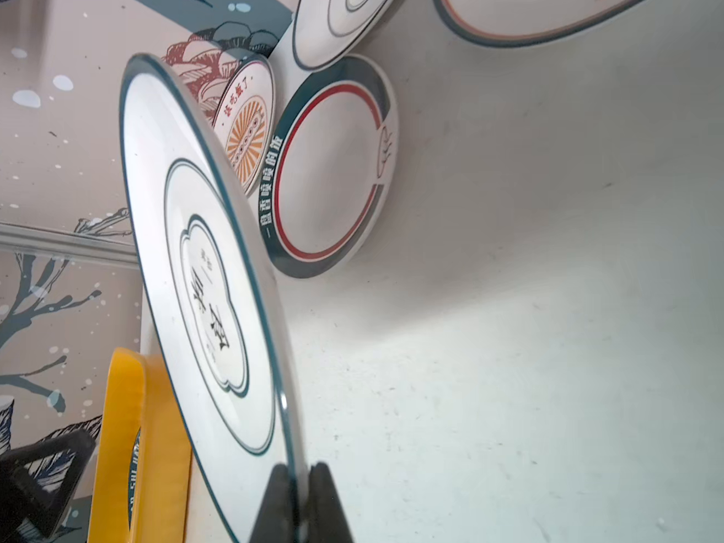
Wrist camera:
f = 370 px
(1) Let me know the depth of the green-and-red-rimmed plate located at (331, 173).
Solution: The camera is 32.2 cm from the green-and-red-rimmed plate located at (331, 173).
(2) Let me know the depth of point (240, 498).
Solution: The camera is 15.4 cm from point (240, 498).
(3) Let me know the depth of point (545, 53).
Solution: The camera is 21.4 cm from point (545, 53).
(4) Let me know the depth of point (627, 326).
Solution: The camera is 17.4 cm from point (627, 326).
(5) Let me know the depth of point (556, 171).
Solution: The camera is 20.1 cm from point (556, 171).
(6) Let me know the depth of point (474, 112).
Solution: The camera is 23.8 cm from point (474, 112).
